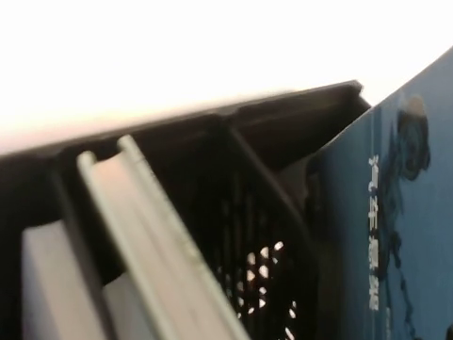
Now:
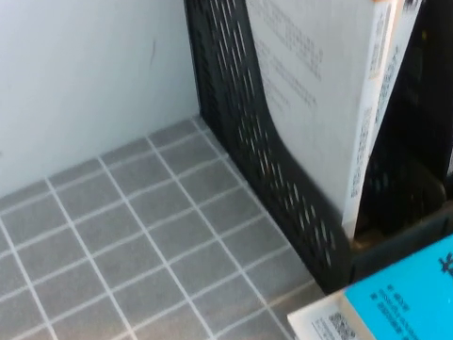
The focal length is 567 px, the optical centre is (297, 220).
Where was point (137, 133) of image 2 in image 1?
out of view
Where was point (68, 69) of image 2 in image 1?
out of view
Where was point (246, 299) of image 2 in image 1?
out of view
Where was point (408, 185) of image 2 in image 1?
out of view
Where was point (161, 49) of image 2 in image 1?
out of view
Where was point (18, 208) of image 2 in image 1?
out of view
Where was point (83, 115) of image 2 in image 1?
out of view
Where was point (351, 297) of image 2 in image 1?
out of view
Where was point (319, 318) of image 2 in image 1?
out of view
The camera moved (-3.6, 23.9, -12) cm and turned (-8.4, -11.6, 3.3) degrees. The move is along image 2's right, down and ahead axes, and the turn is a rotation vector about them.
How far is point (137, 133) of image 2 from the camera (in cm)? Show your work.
In image 1: out of view, so can't triangulate
Depth ≈ 56.0 cm
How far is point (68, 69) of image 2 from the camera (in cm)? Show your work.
In image 1: out of view, so can't triangulate
Depth ≈ 47.1 cm
